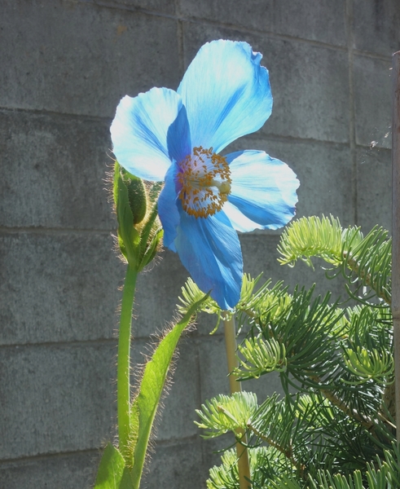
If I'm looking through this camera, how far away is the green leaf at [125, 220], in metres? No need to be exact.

0.33 metres

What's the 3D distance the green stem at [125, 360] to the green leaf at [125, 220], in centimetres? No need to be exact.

5 centimetres

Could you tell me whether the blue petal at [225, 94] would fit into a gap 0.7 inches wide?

No

